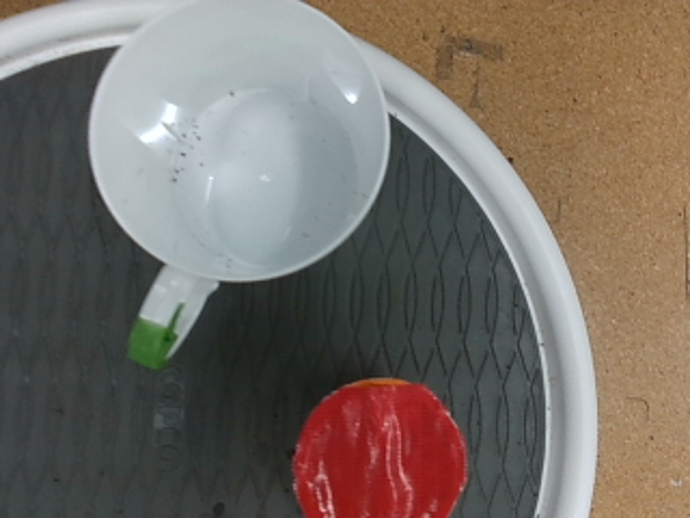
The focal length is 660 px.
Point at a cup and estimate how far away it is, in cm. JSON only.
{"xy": [238, 124], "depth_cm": 23.2}
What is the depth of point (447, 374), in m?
0.241
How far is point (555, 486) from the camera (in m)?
0.236
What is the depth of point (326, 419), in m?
0.193
